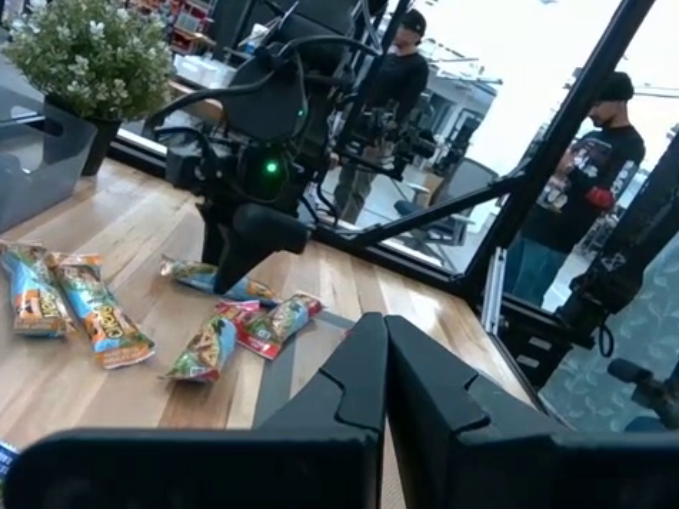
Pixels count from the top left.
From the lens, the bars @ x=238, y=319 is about 42.0 cm away.
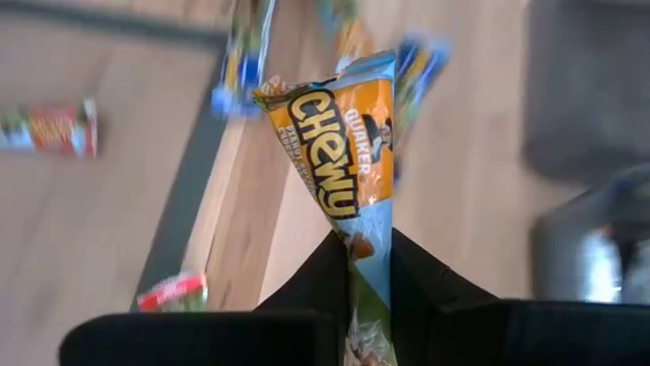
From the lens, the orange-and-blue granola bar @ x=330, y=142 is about 7.9 cm away.
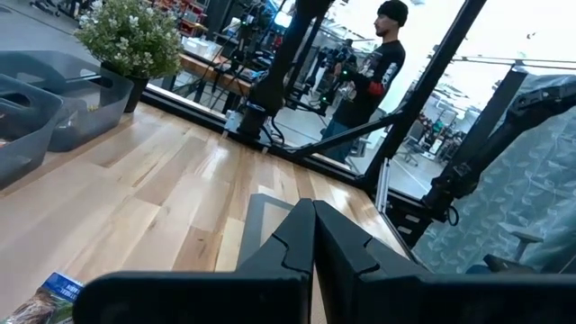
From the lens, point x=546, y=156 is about 238.8 cm away.
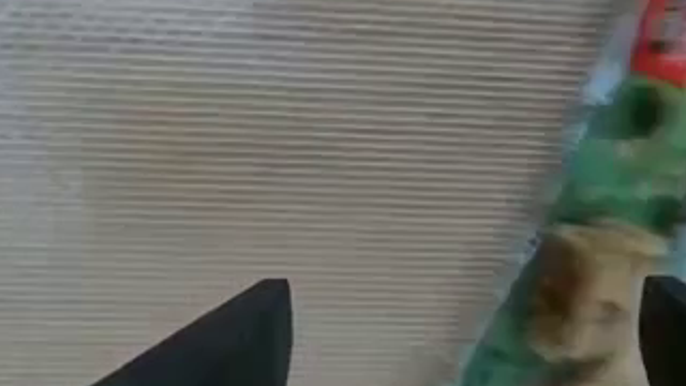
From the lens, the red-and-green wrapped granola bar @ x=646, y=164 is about 12.0 cm away.
